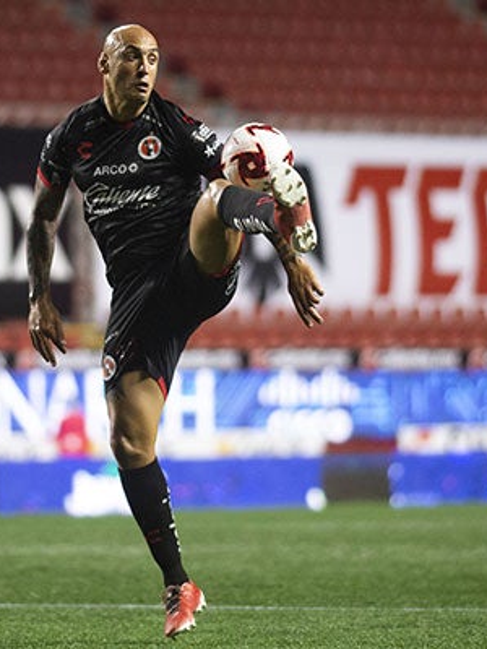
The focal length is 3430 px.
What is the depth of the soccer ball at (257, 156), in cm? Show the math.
Opposite edges: (220, 157), (294, 157)
Physical span ≈ 26.5 cm
Span in pixels = 294 - 220 = 74 px
Distance = focal length × physical span / span in pixels = 3430 × 26.5 / 74 = 1228.3 cm
